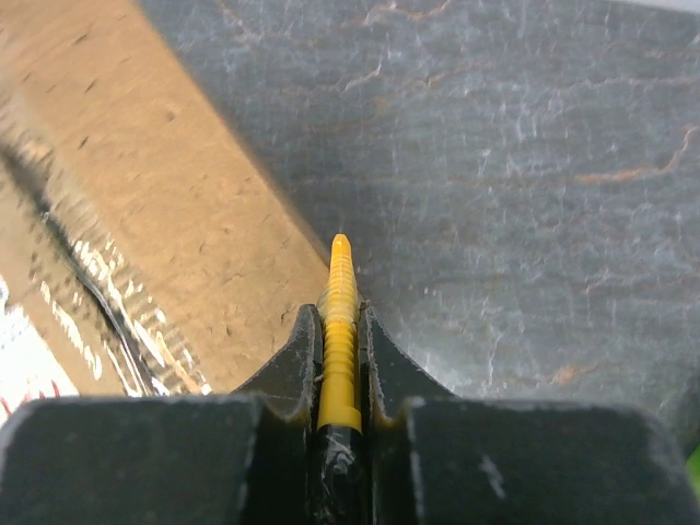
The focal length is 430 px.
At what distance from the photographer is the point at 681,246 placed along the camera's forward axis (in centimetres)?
35.8

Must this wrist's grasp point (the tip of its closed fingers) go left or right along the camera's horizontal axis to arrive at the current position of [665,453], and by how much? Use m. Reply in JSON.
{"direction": "right", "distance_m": 0.026}

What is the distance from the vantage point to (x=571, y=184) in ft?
1.208

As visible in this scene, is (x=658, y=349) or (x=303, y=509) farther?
(x=658, y=349)

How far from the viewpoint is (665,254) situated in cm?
35.9

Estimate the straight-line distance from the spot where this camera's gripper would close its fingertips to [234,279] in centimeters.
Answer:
6.4

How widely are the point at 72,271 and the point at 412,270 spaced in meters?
0.254

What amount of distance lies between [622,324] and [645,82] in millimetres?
212

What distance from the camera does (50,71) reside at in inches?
8.02

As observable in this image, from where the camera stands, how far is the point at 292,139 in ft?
1.268

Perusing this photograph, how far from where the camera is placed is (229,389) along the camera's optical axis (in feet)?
0.618

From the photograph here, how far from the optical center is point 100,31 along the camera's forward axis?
0.667 ft

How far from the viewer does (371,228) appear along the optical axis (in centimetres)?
37.6

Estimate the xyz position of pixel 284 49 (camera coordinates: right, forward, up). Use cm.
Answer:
(-5.8, 39.3, 19.7)

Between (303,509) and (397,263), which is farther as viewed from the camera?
(397,263)

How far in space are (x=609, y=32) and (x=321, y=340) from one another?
0.420 metres

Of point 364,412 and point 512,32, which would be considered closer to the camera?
point 364,412

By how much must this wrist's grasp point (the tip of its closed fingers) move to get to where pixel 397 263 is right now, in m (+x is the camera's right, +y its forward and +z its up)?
(0.045, 0.224, 0.018)

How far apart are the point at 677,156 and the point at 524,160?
5.11 inches

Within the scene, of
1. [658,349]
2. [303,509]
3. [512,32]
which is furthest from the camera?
[512,32]

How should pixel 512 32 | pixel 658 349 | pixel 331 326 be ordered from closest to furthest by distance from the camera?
pixel 331 326 < pixel 658 349 < pixel 512 32

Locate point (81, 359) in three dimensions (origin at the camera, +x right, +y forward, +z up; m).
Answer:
(-0.121, 0.193, -0.044)

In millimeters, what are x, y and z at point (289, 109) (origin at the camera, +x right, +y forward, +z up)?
(-54, 389, 140)

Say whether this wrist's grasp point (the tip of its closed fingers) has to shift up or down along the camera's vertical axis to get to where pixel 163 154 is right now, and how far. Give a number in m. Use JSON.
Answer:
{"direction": "up", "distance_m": 0.068}

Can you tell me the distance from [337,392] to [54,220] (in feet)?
0.581

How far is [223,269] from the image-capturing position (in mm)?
191

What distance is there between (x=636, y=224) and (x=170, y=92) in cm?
37.1
